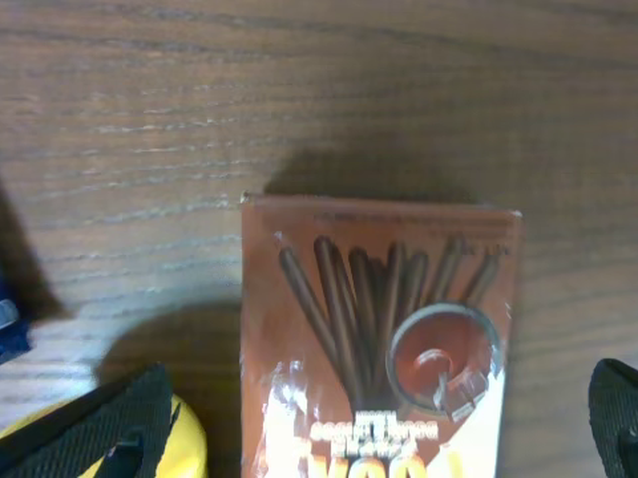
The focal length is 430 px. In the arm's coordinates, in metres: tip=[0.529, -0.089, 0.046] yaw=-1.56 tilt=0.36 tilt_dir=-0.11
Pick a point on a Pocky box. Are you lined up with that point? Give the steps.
Pocky box: pixel (382, 284)
Where the gripper would land: (369, 356)
Error right in the image ≈ 0.003 m
Error up in the image ≈ 0.020 m
Image right, in the arm's axes = (cos(yaw), sin(yaw)) = (cos(-1.56), sin(-1.56)) = (0.011, -1.000)
Image up, in the arm's axes = (-sin(yaw), cos(yaw)) = (1.000, 0.011)
Move = error right × image right + error up × image up = 0.003 × (0.011, -1.000) + 0.020 × (1.000, 0.011) = (0.020, -0.003) m
Target = tip + move = (0.529, -0.089) + (0.020, -0.003) = (0.549, -0.092) m
Length of the move = √(0.020² + (-0.003)²) = 0.02022 m
Lined up (within 0.02 m)? 0.02022 ≥ 0.02, so no
